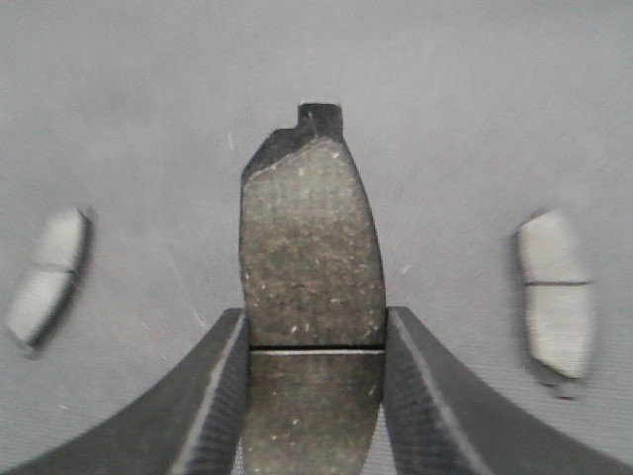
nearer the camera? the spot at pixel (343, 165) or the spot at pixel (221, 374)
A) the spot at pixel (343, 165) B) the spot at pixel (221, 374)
B

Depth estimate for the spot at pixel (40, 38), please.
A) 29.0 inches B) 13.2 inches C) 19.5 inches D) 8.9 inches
C

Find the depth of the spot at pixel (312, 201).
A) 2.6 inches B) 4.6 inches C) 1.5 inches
B

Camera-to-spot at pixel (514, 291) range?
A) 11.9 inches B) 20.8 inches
A

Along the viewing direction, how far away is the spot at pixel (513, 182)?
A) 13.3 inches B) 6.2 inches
A

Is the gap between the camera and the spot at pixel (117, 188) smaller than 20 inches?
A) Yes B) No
A

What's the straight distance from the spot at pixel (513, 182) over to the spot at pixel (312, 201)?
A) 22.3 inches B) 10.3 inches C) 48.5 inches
B

